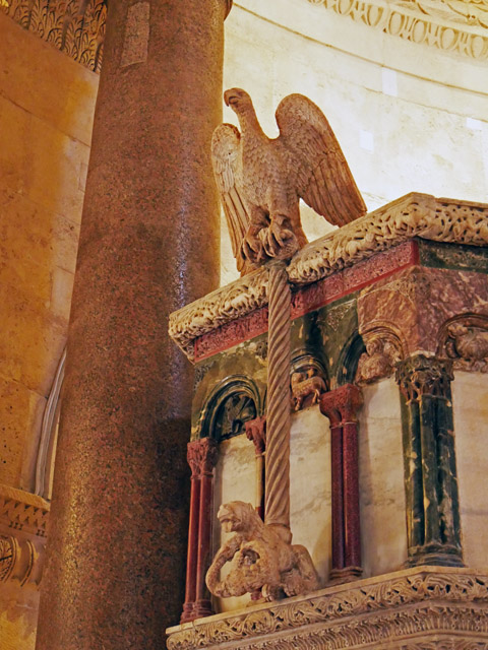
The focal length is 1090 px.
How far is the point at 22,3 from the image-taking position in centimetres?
686

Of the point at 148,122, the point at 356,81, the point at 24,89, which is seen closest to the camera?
the point at 148,122

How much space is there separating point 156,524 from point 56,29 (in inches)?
148

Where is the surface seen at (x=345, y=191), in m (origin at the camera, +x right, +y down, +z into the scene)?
(0.42, -0.56, 4.57)

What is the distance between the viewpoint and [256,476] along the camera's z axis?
4141mm

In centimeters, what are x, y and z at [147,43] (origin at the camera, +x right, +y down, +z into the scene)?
(-51, -151, 581)

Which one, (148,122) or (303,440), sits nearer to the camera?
(303,440)

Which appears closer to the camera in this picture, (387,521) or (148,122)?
(387,521)

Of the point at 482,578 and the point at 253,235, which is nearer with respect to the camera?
the point at 482,578

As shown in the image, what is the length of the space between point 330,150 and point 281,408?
4.15 feet

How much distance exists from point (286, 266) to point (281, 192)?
381 mm

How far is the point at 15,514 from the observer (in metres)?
5.95

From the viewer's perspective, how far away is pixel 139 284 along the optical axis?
202 inches

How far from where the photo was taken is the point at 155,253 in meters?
5.21

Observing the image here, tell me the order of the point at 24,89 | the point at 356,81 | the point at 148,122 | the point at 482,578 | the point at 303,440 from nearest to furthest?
the point at 482,578
the point at 303,440
the point at 148,122
the point at 24,89
the point at 356,81

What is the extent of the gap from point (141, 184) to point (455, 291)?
7.09ft

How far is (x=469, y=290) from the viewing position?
3.73 meters

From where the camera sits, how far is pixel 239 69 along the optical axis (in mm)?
7570

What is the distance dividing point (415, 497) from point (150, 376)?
5.97 feet

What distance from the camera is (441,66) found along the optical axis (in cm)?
850

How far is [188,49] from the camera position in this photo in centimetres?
581

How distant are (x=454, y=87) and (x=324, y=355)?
16.7 ft

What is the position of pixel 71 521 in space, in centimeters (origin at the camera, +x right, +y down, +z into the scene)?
(-75, 85, 470)
